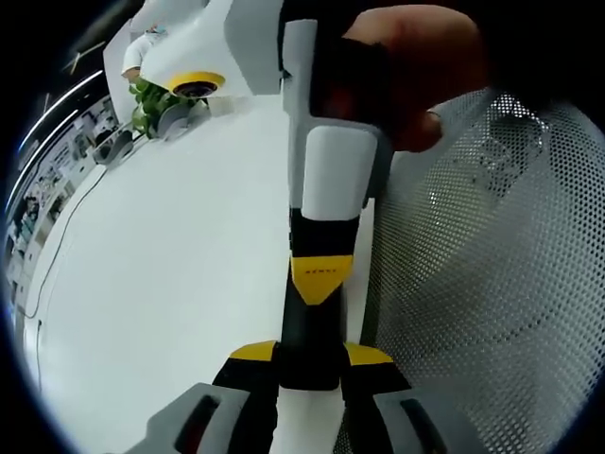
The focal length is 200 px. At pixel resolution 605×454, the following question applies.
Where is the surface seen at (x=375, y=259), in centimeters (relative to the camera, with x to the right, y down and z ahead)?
(5.3, 1.5, 16.1)

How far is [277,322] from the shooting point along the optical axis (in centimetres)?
13.3

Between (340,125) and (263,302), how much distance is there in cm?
13.1

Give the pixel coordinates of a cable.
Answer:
(65, 228)

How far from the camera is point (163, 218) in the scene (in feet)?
0.650

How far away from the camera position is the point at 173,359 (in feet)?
0.359

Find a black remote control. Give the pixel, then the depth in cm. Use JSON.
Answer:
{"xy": [305, 329], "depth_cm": 11.5}

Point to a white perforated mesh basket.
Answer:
[492, 284]

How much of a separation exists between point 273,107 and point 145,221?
1.313ft

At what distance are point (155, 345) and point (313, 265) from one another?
16.0 cm

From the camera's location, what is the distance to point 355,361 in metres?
0.079

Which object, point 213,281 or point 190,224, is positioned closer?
point 213,281

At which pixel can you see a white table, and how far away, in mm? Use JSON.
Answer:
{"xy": [161, 284], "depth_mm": 148}

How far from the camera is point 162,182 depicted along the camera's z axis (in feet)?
0.808

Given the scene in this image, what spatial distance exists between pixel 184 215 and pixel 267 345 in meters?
0.185

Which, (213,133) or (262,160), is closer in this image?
(262,160)

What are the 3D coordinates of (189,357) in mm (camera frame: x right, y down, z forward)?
(-94, 89, 112)

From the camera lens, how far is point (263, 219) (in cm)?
18.9

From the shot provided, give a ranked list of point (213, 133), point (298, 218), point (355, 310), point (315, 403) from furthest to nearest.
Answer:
1. point (213, 133)
2. point (355, 310)
3. point (315, 403)
4. point (298, 218)

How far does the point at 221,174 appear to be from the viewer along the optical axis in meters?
0.240

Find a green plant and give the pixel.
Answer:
[149,99]

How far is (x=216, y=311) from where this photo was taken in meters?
0.136
